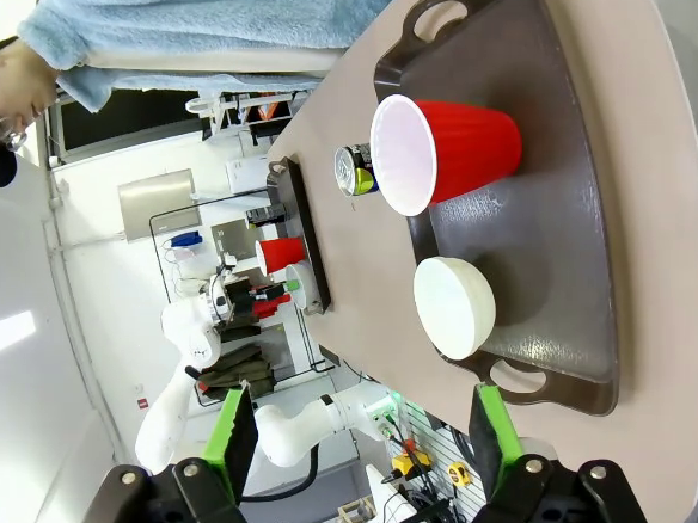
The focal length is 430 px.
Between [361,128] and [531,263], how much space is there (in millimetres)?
369

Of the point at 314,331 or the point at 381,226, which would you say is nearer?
the point at 381,226

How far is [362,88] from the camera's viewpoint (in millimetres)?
607

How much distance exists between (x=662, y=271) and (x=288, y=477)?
5035 millimetres

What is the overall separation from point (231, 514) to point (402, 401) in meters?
1.122

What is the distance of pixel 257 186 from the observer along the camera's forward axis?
14.122ft

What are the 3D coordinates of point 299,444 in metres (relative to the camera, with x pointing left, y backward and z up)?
(0.131, -1.061, -0.480)

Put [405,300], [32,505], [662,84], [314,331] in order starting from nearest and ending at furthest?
[662,84] < [405,300] < [314,331] < [32,505]

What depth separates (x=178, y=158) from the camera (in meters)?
4.238

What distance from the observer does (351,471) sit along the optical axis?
5050 millimetres

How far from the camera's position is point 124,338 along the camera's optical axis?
4006mm

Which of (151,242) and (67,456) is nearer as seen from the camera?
(67,456)

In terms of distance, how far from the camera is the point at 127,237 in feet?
13.232

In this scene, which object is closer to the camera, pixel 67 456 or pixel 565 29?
pixel 565 29

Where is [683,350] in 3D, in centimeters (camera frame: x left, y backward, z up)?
(-24.5, -24.5, -6.3)

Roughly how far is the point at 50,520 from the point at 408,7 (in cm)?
336.3

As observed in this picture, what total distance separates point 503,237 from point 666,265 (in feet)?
0.585

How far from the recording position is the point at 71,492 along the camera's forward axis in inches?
98.82

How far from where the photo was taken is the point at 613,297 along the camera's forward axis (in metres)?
0.286

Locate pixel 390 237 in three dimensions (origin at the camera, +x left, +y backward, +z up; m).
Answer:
(-0.062, -0.654, 0.037)

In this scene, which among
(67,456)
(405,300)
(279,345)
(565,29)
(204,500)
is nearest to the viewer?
(204,500)

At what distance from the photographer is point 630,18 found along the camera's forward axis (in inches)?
8.59

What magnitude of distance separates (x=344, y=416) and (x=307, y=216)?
0.556m
